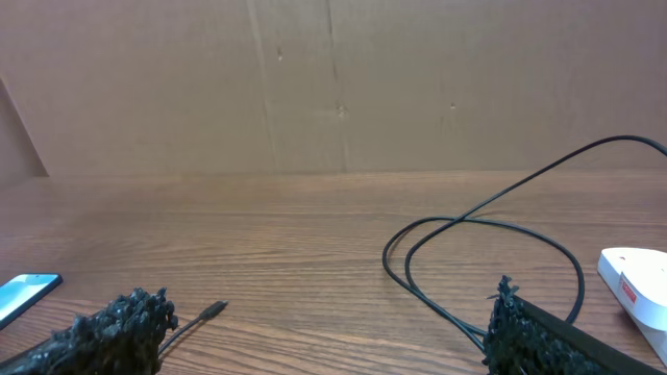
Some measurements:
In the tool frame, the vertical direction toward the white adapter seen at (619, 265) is down.
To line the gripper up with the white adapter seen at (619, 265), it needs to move 267 millimeters right.
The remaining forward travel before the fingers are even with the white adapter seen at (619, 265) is 182 millimeters.
